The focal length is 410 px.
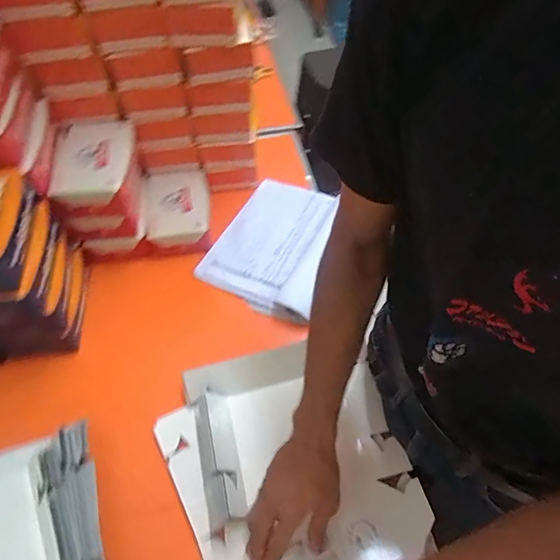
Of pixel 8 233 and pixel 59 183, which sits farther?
pixel 59 183

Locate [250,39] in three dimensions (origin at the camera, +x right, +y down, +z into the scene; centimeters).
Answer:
(-5.0, -40.5, 68.8)

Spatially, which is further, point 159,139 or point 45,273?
point 159,139

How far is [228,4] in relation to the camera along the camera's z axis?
0.63 meters

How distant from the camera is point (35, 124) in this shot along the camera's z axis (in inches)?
26.57

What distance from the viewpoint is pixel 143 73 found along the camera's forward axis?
718 millimetres

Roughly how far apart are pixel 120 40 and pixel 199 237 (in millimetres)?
351

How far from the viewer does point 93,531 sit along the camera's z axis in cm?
50.7

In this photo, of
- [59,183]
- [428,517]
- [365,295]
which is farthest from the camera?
[59,183]

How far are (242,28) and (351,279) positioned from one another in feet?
1.57

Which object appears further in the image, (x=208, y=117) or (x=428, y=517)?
(x=208, y=117)

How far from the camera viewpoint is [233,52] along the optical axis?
69.5cm

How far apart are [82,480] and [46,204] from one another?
41.1cm

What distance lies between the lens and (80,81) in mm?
712

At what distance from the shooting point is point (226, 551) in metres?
0.52

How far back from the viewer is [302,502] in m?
0.44

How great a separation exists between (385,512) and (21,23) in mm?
857

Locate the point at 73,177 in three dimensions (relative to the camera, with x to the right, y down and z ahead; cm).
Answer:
(-34.1, -17.0, 67.5)

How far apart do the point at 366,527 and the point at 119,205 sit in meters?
0.62

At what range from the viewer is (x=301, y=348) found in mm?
661

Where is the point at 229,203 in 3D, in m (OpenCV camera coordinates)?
(-0.117, -0.179, 0.951)

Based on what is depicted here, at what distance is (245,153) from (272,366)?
1.524 ft

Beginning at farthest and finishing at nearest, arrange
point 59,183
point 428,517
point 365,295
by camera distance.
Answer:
point 59,183 > point 428,517 > point 365,295
